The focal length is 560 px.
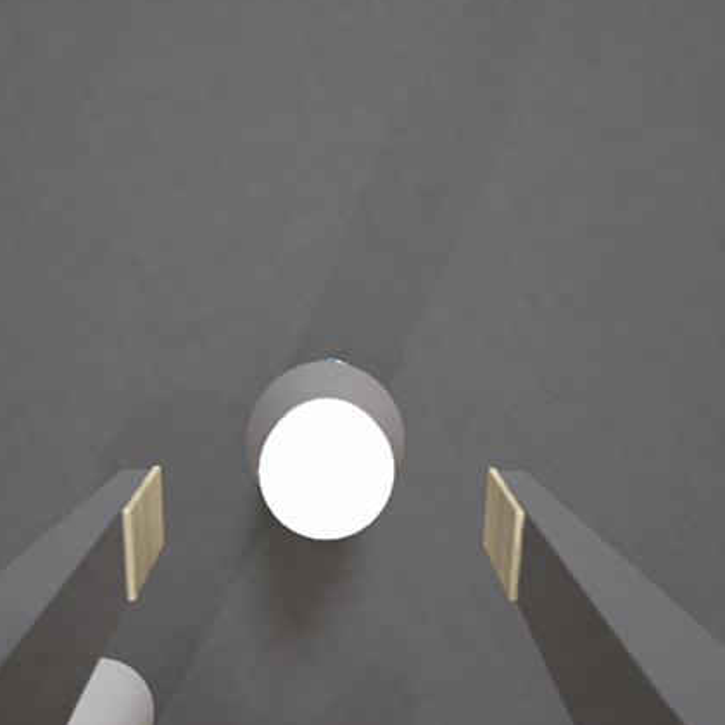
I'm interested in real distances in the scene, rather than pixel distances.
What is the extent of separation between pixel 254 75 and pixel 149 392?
6.47 inches

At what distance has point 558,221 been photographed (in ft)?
0.918

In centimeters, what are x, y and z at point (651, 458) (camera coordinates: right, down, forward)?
(14.0, 4.5, 28.5)

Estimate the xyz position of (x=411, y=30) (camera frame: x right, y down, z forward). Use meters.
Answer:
(0.025, -0.168, 0.273)

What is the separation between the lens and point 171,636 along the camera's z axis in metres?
0.270

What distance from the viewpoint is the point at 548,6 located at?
27.8 cm

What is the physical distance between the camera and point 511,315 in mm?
279

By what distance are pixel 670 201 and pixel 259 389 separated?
22.5 cm

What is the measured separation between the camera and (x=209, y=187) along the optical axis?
267 mm

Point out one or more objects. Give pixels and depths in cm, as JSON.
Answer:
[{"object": "bottle", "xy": [325, 447], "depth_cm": 12.9}]

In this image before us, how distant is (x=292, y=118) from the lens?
27.0 centimetres

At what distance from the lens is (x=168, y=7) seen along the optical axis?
0.264 m

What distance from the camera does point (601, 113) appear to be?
281 millimetres
